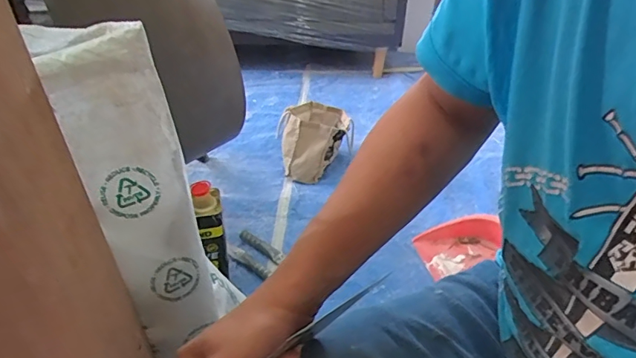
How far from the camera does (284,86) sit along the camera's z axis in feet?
6.423

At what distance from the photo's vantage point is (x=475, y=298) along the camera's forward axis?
0.454m

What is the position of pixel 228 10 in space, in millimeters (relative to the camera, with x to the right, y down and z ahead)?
(-334, -628, 1753)

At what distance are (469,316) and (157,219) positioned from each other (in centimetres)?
33.6

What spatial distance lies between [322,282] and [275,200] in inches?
38.41

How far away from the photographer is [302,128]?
4.502 ft

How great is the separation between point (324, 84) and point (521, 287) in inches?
68.06

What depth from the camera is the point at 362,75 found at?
6.704 ft

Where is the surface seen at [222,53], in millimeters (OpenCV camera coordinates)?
(-214, -280, 1051)

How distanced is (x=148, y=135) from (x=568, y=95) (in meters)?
0.387

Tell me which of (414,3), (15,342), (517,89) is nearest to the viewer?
(517,89)

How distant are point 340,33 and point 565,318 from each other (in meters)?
1.823

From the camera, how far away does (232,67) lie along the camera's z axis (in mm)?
1100

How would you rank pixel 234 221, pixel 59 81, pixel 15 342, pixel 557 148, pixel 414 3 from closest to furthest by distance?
pixel 557 148 < pixel 15 342 < pixel 59 81 < pixel 234 221 < pixel 414 3

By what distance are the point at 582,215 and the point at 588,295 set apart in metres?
0.047

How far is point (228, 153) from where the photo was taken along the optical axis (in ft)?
4.965

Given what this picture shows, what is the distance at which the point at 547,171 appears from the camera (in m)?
0.277

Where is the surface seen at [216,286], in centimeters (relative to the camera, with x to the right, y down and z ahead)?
(-14.4, 15.3, 66.8)

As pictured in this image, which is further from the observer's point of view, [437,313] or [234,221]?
[234,221]

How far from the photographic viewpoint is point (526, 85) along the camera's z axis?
0.284m

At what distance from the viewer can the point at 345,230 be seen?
387 millimetres

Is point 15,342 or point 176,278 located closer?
point 15,342

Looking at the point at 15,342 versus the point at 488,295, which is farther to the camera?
the point at 488,295
